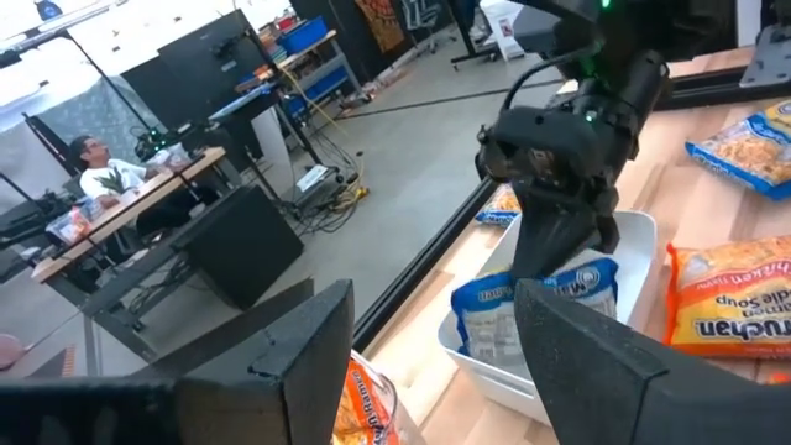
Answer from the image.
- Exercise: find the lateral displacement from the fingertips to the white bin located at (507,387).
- Right by 7.5 centimetres.
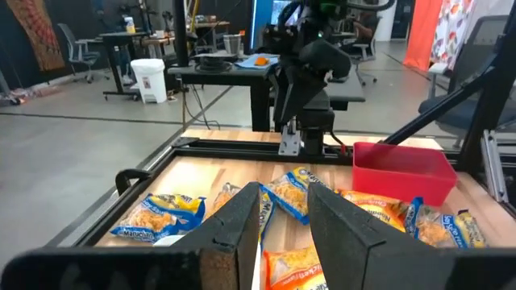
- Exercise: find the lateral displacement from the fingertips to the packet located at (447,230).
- Right by 27.2 centimetres.
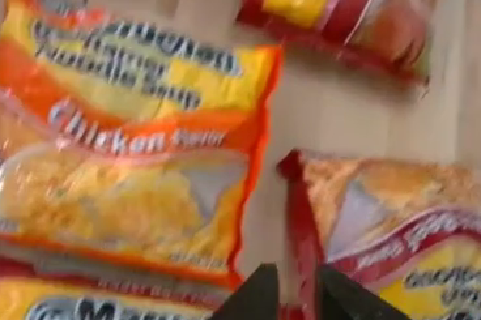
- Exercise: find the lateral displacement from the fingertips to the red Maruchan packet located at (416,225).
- Right by 6.3 centimetres.
